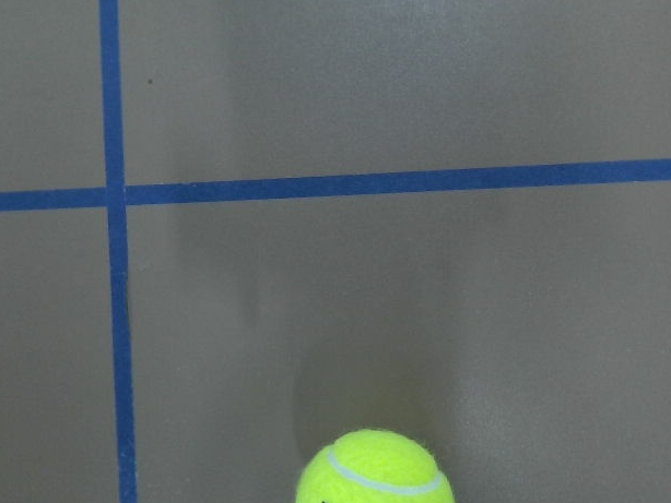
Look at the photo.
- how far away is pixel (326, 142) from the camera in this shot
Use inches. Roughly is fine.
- I'd say 10 in.
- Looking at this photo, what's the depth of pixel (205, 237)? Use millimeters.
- About 257 mm from the camera.
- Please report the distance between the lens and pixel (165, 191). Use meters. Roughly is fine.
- The depth is 0.26 m.
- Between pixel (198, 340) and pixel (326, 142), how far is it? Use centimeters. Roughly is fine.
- Roughly 12 cm.
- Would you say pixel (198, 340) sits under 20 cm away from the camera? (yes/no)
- no
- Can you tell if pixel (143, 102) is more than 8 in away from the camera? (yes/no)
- yes
